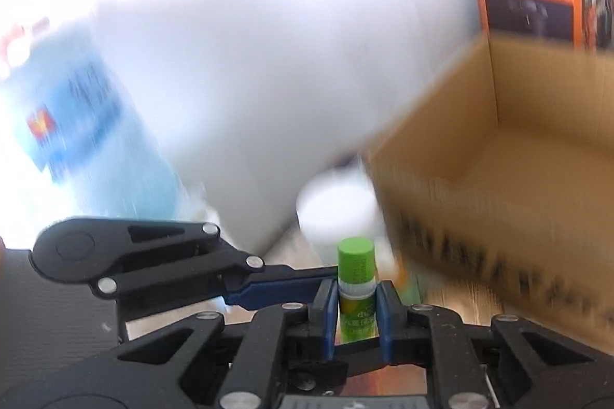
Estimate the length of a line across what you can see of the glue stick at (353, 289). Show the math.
Real size ≈ 1.2 cm
Edges: (339, 290), (375, 288)
Apparent size = √((375 − 339)² + (290 − 288)²) = 36 px
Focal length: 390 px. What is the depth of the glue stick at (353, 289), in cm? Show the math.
Distance = focal length × real size / apparent size = 390 × 1.2 / 36 = 13.0 cm
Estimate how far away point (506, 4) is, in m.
1.205
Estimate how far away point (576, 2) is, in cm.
98.1
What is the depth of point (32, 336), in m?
0.084
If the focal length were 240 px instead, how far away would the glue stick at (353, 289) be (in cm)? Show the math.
Distance = focal length × real size / apparent size = 240 × 1.2 / 36 = 8.0 cm
